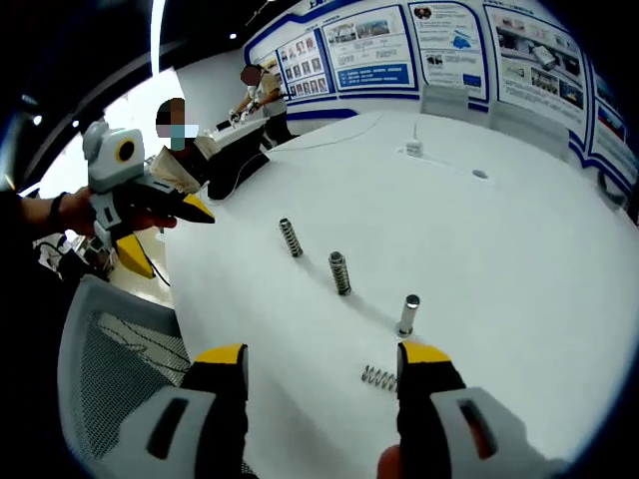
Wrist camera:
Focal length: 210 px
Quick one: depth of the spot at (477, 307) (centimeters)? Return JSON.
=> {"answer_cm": 17.1}
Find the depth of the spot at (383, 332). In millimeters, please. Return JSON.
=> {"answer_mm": 184}
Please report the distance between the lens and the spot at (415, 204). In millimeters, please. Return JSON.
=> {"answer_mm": 311}
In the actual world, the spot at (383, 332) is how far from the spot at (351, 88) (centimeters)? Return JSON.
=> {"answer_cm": 284.3}
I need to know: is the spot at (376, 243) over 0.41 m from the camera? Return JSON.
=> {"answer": false}
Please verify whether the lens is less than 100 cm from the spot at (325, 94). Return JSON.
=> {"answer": false}
